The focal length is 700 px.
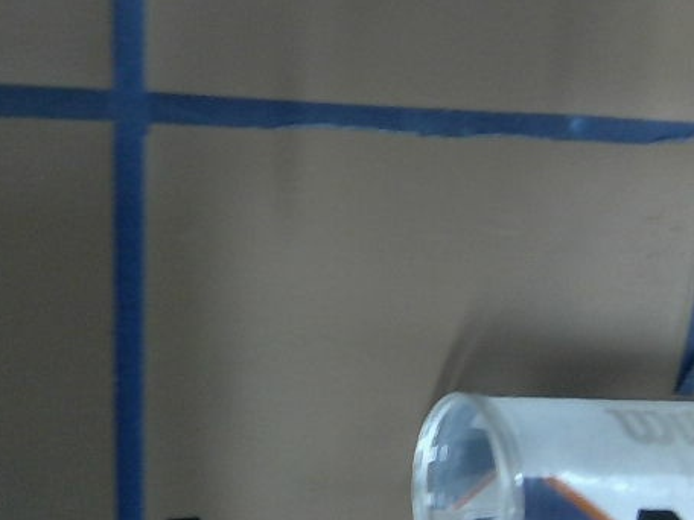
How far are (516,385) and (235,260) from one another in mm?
133

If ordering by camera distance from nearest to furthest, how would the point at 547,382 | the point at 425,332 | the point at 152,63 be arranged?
the point at 152,63, the point at 425,332, the point at 547,382

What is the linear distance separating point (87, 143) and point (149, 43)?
3.9cm

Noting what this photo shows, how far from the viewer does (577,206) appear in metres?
0.285

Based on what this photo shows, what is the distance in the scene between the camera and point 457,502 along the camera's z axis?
11.09 inches

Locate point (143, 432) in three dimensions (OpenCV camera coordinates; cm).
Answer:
(-7.6, 6.5, 26.5)

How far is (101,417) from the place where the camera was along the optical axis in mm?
259

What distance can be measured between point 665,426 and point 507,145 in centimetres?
12.2

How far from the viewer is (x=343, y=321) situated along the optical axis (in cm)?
27.3

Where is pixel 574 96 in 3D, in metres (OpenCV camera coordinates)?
(0.088, -0.063, 0.273)

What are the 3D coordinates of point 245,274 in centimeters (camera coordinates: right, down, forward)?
(-3.7, 0.5, 25.9)

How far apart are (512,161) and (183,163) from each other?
0.124 meters

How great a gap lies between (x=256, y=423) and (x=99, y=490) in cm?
6.3

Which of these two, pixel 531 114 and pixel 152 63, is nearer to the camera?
pixel 152 63

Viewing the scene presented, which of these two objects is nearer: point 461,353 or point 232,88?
point 232,88

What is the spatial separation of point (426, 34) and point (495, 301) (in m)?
0.109

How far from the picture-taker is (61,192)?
9.33 inches

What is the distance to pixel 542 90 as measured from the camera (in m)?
0.269

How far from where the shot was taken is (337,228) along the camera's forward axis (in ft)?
0.864

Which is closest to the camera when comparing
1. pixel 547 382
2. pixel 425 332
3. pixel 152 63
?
pixel 152 63

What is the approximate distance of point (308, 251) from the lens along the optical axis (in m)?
0.263

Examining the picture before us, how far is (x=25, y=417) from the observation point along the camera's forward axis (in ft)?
0.829

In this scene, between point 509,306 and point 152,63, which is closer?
point 152,63
